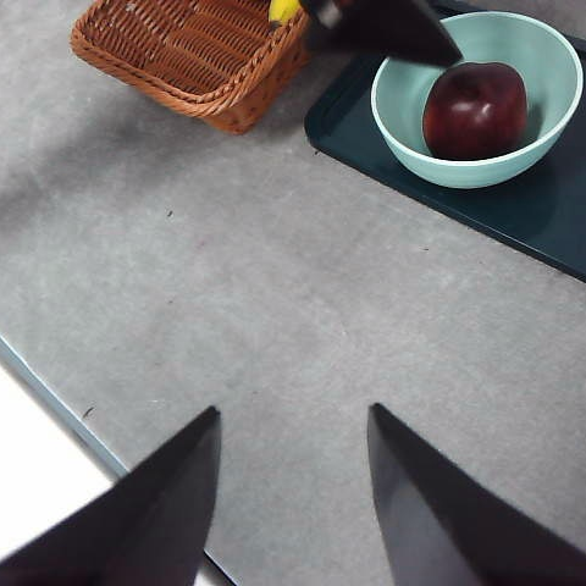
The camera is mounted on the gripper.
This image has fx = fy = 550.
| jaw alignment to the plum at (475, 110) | 11 cm to the right, 5 cm up |
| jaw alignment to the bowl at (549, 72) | 16 cm to the right, 7 cm up |
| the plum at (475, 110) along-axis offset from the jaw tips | 23 cm |
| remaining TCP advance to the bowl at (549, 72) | 26 cm |
